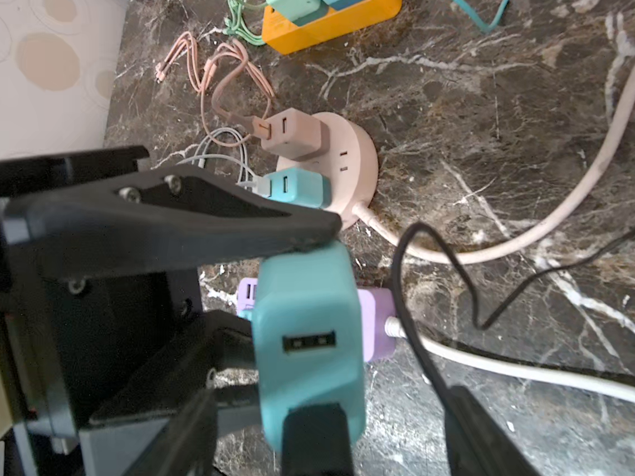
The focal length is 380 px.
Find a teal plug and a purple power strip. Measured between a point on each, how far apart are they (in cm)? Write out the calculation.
Teal plug: at (298, 187), depth: about 28.6 cm
Purple power strip: at (376, 298), depth: about 27.8 cm
Difference across the image: about 9.7 cm
Depth difference = 28.6 - 27.8 = 0.8 cm
Total distance = sqrt(difference across the image^2 + depth difference^2) = sqrt(9.7^2 + 0.8^2) = 9.7 cm
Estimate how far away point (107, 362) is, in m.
0.121
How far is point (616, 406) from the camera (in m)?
0.204
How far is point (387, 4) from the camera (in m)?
0.331
